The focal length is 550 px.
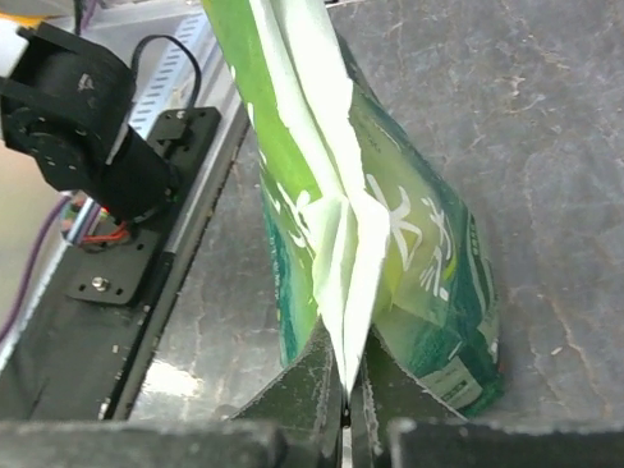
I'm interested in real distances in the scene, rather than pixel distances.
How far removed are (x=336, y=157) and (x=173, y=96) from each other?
485mm

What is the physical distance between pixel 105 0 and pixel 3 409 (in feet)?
1.75

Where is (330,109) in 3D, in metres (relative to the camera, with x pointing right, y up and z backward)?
(0.004, 0.028, -0.124)

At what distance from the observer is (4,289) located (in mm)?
505

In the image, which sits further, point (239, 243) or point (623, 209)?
point (239, 243)

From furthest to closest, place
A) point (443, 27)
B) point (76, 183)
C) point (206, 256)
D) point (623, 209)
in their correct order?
1. point (443, 27)
2. point (206, 256)
3. point (76, 183)
4. point (623, 209)

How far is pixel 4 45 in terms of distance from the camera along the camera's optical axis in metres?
0.36

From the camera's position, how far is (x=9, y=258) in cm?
52.6

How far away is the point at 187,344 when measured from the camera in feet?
1.30

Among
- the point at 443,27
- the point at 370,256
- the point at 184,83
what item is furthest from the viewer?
the point at 184,83

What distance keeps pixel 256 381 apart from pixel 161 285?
0.12 metres

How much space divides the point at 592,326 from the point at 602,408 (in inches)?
1.78

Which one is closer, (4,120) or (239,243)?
(4,120)

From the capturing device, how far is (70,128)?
369mm

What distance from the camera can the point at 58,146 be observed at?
37.2 centimetres

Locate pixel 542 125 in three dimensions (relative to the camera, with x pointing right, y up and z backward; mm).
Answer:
(161, 75, -375)

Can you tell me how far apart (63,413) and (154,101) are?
0.32 meters

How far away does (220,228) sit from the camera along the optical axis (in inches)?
17.50

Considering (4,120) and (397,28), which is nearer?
(4,120)

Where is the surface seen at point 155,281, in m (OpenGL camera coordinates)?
(-0.120, -0.038, -0.437)

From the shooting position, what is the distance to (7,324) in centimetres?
47.4

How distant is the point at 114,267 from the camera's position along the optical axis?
0.45 m

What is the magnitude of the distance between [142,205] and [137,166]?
33 millimetres
